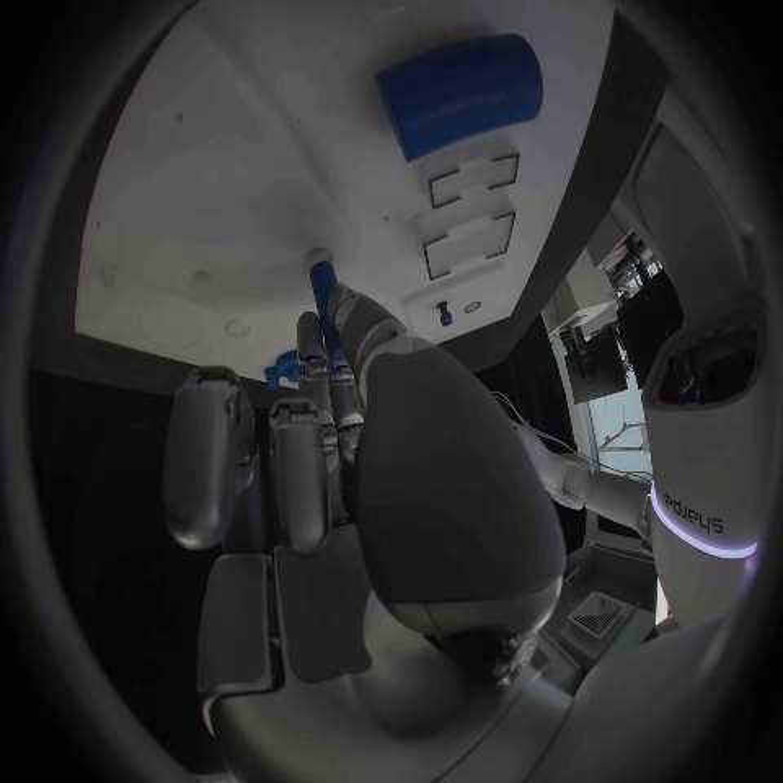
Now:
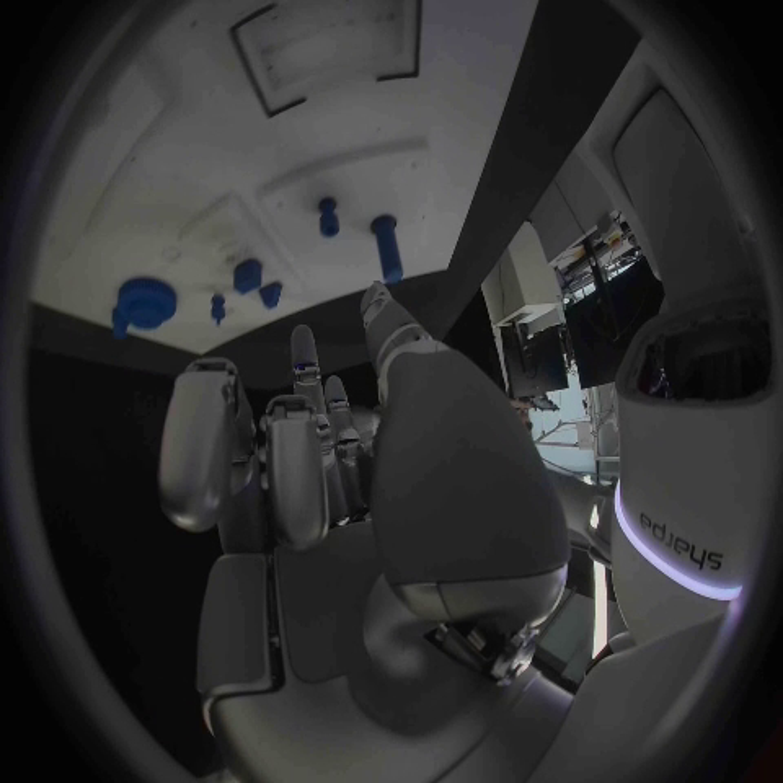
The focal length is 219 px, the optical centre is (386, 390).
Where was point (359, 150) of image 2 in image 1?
[465, 274]
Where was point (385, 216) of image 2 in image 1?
[475, 301]
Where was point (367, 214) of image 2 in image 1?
[464, 302]
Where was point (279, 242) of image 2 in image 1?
[406, 322]
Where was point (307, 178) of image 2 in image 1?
[434, 291]
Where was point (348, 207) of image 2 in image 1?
[454, 301]
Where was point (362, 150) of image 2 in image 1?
[467, 273]
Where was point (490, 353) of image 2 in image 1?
[548, 362]
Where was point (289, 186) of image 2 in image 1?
[422, 296]
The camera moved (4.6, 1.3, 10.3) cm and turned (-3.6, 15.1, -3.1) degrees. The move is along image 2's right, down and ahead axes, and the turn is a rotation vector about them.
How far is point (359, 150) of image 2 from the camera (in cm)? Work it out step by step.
Match in image 1: (465, 274)
Lens distortion: too large to triangulate
Depth ~ 10.0 cm
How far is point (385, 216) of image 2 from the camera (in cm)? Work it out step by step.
Match in image 1: (475, 301)
Lens distortion: too large to triangulate
Depth ~ 15.3 cm
